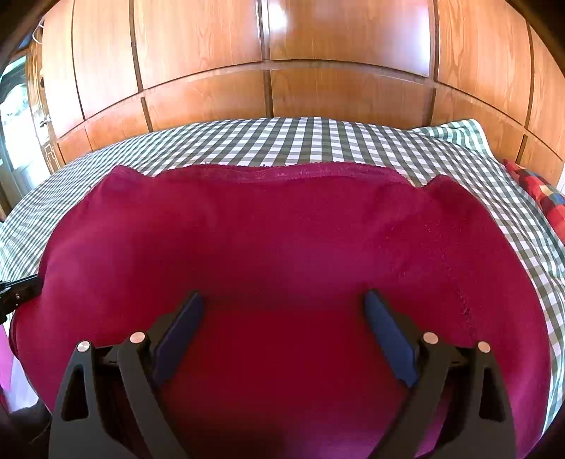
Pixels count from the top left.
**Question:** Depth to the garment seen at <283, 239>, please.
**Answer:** ~0.129 meters.

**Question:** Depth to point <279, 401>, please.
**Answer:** ~0.070 meters.

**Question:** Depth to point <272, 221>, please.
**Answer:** ~0.138 meters.

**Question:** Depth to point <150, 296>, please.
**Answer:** ~0.109 meters.

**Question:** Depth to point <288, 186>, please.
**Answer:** ~0.160 meters.

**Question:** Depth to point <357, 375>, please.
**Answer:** ~0.075 meters.

